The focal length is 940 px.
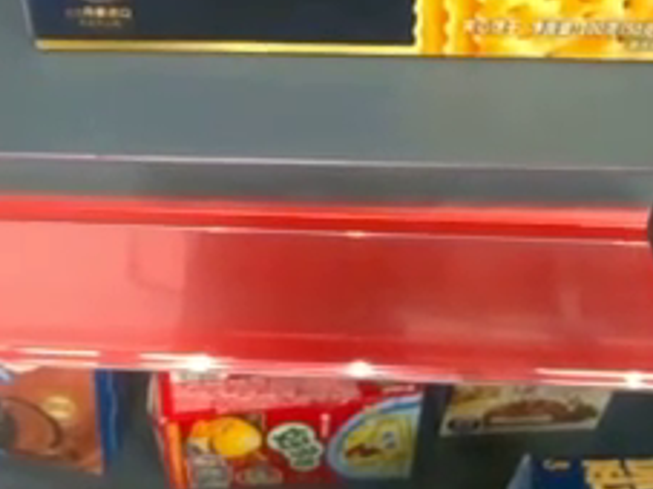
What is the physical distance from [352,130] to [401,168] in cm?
1.5

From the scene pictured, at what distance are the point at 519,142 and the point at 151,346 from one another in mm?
87

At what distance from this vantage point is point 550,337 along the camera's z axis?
20.0cm

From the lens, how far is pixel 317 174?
0.187 metres

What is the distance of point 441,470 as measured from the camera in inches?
22.20

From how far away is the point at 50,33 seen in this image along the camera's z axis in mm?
203

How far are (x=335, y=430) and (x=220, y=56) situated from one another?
338 mm

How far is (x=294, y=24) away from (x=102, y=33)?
1.67 inches

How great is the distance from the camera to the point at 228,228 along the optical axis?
0.605 feet

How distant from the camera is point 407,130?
197mm

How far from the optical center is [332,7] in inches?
7.94

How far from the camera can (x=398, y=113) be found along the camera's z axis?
200mm

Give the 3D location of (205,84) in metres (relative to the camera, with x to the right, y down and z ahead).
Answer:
(-0.027, -0.035, 0.203)

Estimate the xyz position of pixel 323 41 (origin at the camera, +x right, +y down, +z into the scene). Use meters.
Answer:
(-0.001, -0.044, 0.208)
